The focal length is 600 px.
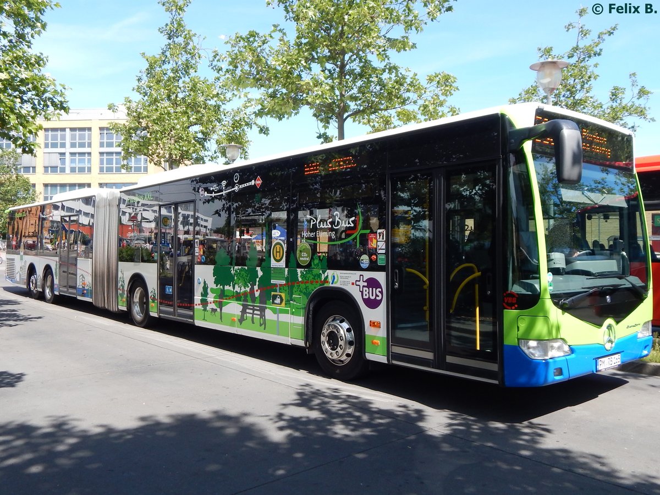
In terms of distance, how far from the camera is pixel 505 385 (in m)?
5.65

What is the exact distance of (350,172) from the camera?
7488 mm

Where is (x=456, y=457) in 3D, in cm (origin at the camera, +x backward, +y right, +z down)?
(-486, 102, 171)

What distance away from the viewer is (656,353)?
332 inches

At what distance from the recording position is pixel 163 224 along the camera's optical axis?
11.6 meters

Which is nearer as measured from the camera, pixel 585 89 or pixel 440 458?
pixel 440 458

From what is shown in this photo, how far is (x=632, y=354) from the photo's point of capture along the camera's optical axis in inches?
256

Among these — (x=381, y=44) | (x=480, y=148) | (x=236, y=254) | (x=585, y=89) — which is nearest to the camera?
(x=480, y=148)

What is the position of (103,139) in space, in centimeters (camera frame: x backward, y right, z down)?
(-6744, -2551, -1212)

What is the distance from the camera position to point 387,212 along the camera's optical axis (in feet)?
22.9

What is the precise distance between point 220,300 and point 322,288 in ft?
8.87

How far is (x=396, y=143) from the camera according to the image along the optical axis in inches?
274

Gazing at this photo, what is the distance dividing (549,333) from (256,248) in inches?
187

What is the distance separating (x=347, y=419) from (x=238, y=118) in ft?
71.3

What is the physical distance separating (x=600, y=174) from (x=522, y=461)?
11.1ft

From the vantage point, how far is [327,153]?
786cm

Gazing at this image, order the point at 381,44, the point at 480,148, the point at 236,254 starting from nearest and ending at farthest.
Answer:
1. the point at 480,148
2. the point at 236,254
3. the point at 381,44

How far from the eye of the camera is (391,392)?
23.5 feet

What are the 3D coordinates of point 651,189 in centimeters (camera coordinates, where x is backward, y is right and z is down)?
(-1054, 566, -102)

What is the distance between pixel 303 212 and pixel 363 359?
7.09 ft

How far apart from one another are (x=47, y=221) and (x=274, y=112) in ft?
25.1

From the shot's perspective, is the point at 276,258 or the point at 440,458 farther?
the point at 276,258

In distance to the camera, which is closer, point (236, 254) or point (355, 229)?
point (355, 229)
